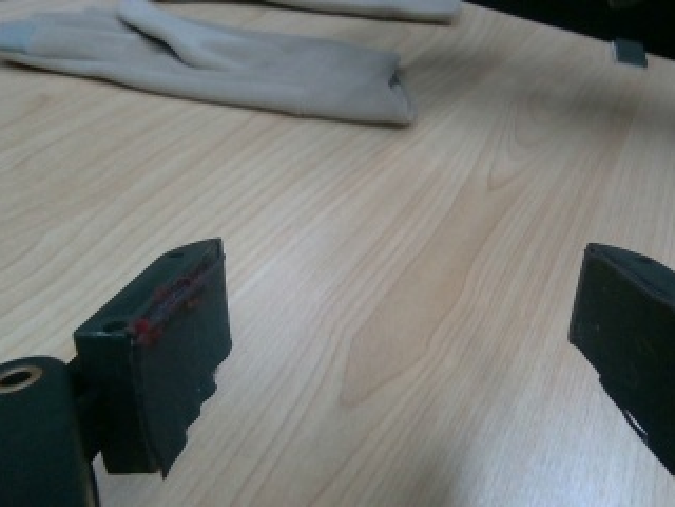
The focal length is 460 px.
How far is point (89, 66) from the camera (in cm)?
25.3
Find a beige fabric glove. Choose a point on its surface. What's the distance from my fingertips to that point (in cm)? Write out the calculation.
Where the fingertips would meet: pixel (397, 284), depth ≈ 11.4 cm
Beige fabric glove: pixel (167, 55), depth ≈ 26.1 cm
Ahead = object depth − fingertip depth = 26.1 − 11.4 = 14.7 cm
Right of the fingertips ≈ -11.9 cm
Down from the fingertips ≈ -12.1 cm
Straight-line distance = √(ahead² + right² + down²) = √(14.7² + (-11.9)² + (-12.1)²) = 22.5 cm
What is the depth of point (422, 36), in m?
0.337
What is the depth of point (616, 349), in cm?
8.6
